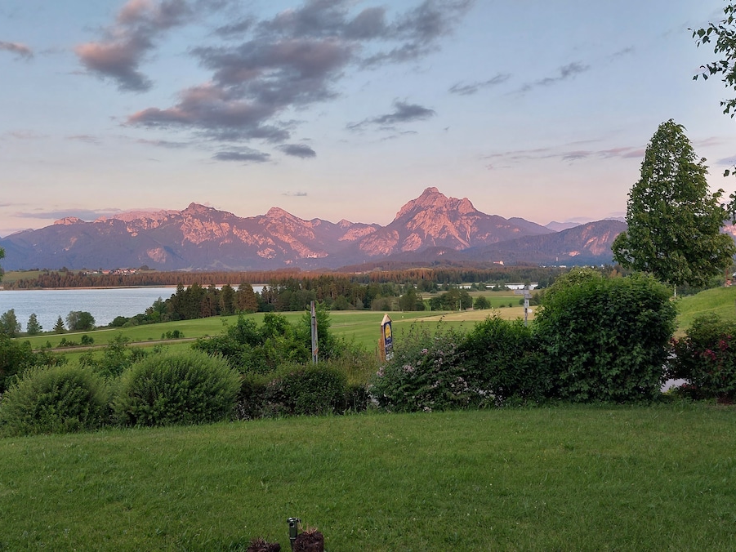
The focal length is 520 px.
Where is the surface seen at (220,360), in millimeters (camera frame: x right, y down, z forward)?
(-3075, 1758, 10722)

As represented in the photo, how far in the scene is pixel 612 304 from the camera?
10607 millimetres

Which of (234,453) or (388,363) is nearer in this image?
(234,453)

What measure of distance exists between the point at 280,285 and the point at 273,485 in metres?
50.0

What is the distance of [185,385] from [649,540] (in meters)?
7.72

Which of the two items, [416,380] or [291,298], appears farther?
[291,298]

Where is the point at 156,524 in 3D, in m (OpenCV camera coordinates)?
(-1.89, 2.22, 4.60)

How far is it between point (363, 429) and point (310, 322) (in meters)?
11.4

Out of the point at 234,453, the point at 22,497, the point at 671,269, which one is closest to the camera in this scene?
the point at 22,497

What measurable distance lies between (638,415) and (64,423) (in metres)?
10.1

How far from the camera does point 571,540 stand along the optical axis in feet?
14.2

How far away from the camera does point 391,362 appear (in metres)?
11.1

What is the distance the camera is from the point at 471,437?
7628 millimetres

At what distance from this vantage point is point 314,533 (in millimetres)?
3320

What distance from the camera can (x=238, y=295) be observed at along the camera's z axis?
51474 mm

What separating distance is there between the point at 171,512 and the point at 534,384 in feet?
26.7

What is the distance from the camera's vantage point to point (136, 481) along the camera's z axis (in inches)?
226

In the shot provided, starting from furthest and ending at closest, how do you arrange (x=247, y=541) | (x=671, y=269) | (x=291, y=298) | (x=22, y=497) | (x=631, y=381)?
(x=291, y=298) → (x=671, y=269) → (x=631, y=381) → (x=22, y=497) → (x=247, y=541)

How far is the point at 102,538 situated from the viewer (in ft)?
14.4

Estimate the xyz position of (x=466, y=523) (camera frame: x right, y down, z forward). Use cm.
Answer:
(89, 223, 468)

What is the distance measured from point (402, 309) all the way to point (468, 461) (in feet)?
202

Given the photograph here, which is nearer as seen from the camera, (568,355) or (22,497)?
(22,497)

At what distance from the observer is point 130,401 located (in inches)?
370
